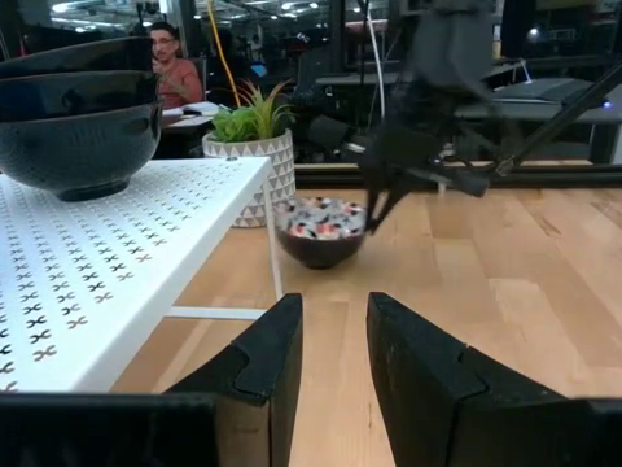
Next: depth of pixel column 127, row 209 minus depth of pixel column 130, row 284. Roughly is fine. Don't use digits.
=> eighty-five millimetres
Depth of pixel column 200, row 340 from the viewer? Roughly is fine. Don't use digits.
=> three hundred seventy-four millimetres
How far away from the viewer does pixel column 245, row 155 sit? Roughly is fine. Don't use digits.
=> five hundred sixty-seven millimetres
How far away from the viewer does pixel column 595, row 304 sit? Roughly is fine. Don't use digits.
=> three hundred ninety-four millimetres
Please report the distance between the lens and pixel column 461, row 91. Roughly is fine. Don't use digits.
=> three hundred forty-five millimetres
